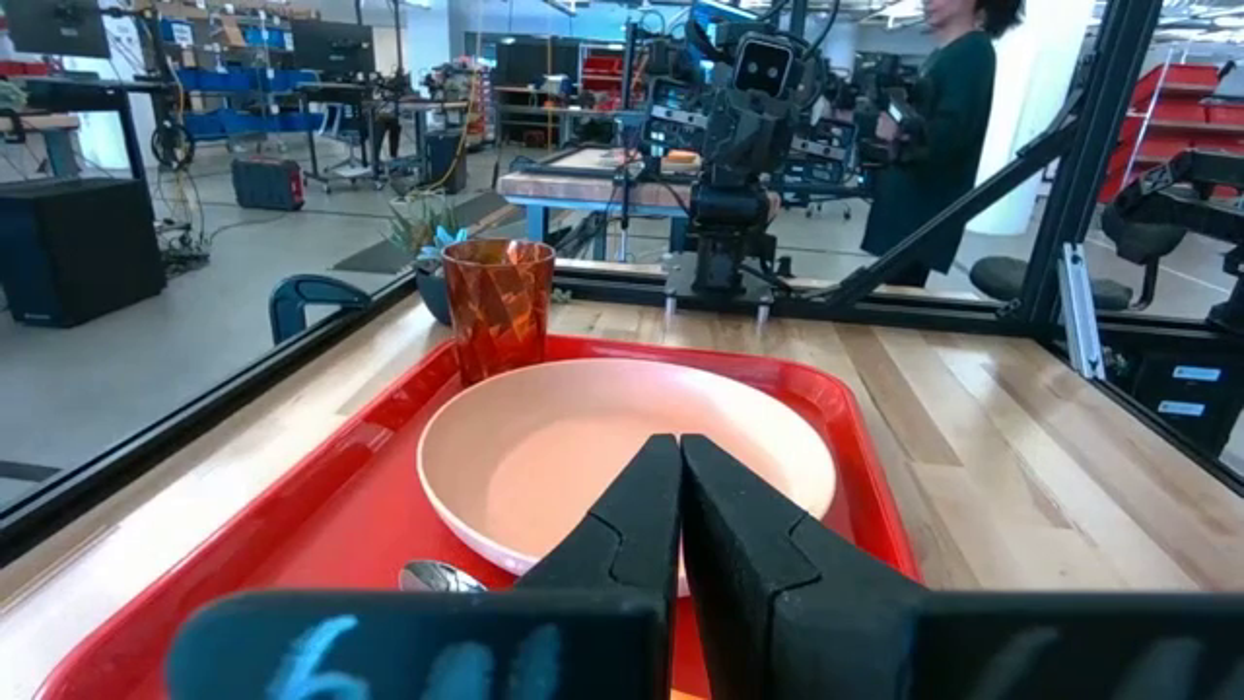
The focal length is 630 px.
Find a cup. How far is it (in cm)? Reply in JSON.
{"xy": [498, 271], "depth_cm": 48.0}
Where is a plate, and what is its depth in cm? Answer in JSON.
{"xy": [529, 444], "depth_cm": 43.9}
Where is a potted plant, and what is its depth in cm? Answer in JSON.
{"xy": [420, 226], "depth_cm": 64.3}
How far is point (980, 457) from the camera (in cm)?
46.9
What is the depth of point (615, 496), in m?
0.08
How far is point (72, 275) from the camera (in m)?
2.68
